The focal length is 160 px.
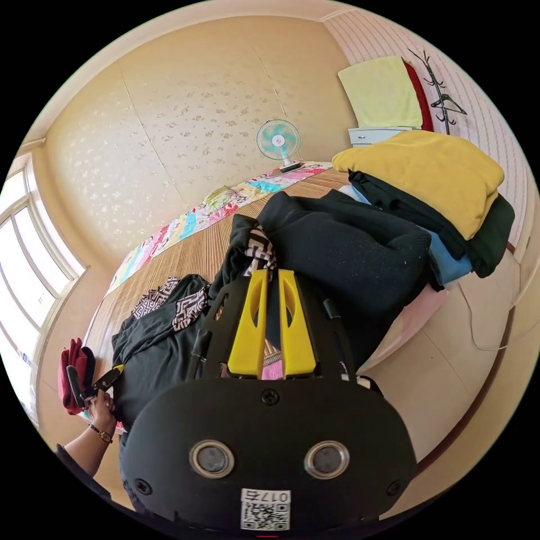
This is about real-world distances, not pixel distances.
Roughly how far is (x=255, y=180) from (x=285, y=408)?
69.80 inches

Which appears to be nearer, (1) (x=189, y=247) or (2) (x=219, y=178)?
(1) (x=189, y=247)

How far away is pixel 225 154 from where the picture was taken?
4.488 feet

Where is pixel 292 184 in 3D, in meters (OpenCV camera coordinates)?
(0.159, -0.632, 0.985)

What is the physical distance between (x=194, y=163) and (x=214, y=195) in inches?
19.18

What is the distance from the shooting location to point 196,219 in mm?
1244

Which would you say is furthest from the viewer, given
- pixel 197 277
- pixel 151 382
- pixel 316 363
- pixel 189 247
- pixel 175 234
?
pixel 175 234

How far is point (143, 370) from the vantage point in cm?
31.8

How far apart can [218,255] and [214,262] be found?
44mm

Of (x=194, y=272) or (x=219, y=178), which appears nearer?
(x=194, y=272)

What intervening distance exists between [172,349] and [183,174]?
5.726 feet

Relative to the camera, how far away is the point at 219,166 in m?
1.42

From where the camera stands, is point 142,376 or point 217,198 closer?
point 142,376

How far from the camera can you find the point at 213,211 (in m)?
1.24

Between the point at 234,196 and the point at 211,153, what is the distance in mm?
674

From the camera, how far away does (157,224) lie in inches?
59.91

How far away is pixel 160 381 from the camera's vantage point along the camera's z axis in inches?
11.30

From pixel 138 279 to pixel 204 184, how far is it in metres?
1.24

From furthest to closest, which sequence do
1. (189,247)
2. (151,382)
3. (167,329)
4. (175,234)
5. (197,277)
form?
(175,234), (189,247), (197,277), (167,329), (151,382)

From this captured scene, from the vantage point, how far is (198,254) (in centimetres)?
71.9

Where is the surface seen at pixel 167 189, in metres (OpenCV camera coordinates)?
(-1.109, -0.946, 1.365)

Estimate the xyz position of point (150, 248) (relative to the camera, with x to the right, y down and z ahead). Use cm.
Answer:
(-111.0, -25.8, 122.0)

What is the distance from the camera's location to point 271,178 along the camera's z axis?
135.2 centimetres
